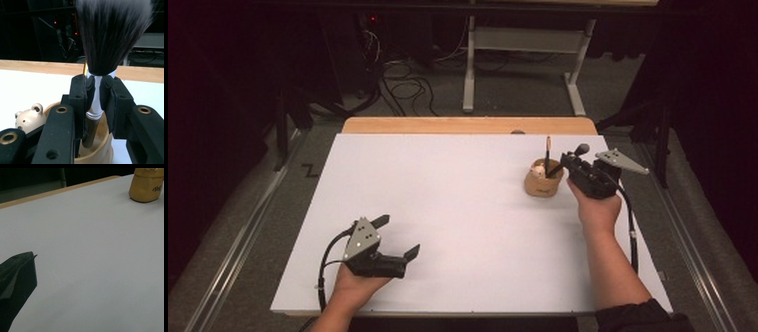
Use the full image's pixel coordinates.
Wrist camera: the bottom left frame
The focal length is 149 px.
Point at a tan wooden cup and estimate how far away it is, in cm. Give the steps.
Location: (147, 188)
Edges: (133, 180), (162, 187)
Span in the image = √((162 − 133)² + (187 − 180)²) = 30 px
True span ≈ 7.5 cm
Depth = focal length × true span / span in the image = 149 × 7.5 / 30 = 37.2 cm
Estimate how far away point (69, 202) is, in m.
0.390
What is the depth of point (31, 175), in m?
1.522
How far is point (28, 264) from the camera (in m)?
0.079
